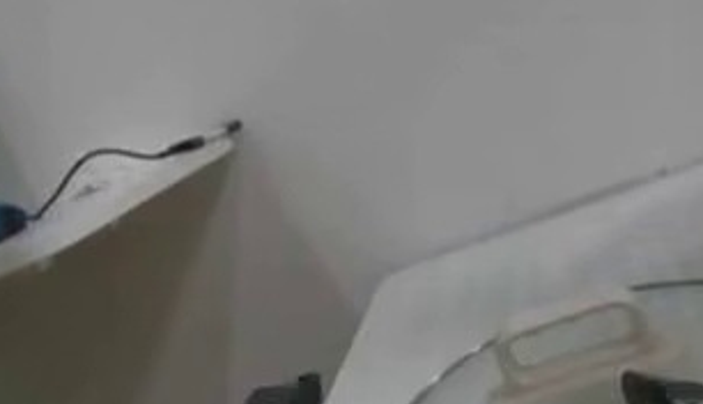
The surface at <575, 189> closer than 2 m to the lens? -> yes
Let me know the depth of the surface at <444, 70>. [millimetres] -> approx. 782 mm
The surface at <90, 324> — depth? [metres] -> approx. 0.946 m
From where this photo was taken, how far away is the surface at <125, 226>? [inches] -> approx. 35.4 in
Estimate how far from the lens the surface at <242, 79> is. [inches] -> approx. 32.7 in
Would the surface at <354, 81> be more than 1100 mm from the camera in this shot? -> no
